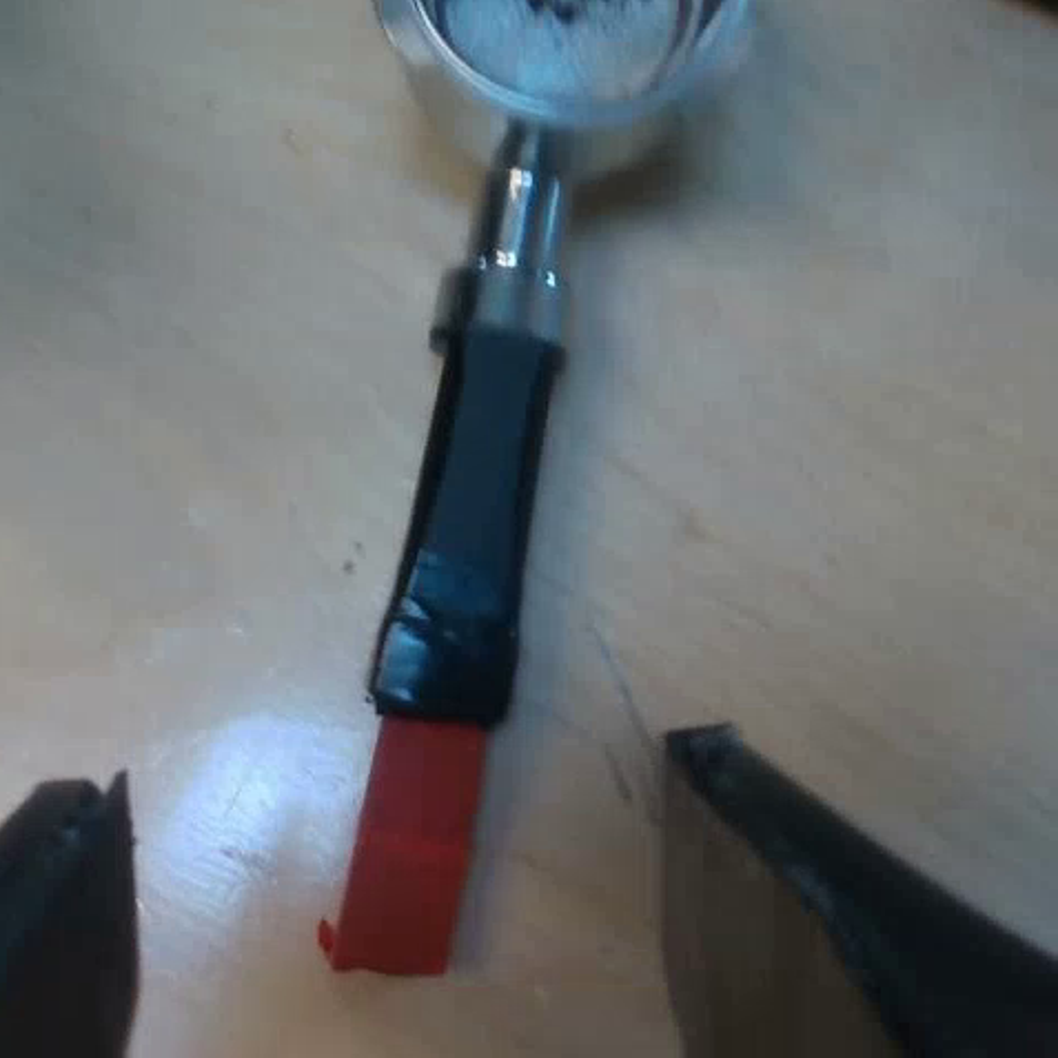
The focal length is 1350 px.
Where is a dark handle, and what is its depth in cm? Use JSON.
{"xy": [444, 668], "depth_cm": 24.4}
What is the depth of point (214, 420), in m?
0.279
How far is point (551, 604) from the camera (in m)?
0.273
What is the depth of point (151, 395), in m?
0.279
